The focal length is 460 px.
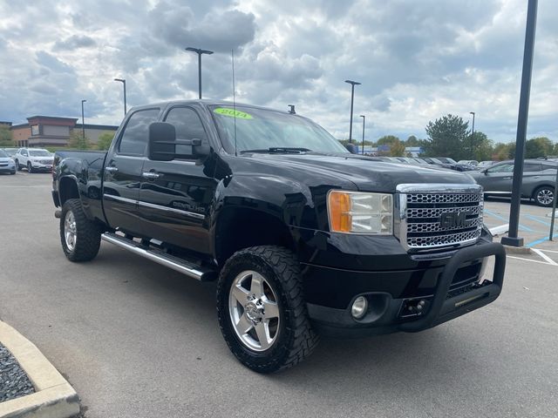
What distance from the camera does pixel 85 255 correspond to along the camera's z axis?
239 inches

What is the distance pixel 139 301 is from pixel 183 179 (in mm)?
1496

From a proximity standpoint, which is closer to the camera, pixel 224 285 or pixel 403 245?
pixel 403 245

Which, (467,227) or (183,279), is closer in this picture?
(467,227)

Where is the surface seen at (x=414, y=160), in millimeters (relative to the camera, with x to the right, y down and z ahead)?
(8332, -2974, 28438)

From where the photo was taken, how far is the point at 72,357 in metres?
3.41

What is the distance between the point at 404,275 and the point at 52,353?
263 centimetres

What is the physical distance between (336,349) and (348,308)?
1020mm

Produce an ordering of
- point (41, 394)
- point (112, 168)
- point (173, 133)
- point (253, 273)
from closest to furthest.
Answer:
point (41, 394) → point (253, 273) → point (173, 133) → point (112, 168)

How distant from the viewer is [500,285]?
3.45 meters

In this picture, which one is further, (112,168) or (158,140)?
(112,168)

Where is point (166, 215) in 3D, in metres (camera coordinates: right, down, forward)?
(-1.03, 0.06, 4.27)

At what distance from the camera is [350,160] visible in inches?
142

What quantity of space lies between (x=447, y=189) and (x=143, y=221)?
2988 millimetres

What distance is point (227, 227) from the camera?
3.64 metres

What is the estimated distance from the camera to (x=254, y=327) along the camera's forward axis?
11.0 feet

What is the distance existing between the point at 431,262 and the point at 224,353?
171 cm

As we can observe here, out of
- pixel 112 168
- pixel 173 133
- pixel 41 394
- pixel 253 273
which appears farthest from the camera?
pixel 112 168

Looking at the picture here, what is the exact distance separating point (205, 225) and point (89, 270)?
283cm

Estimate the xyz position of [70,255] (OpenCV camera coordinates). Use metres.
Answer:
(-2.79, 0.62, 6.17)

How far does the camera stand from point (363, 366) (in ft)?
11.3

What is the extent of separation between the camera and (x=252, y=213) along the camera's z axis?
135 inches

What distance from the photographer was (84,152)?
6.19 meters
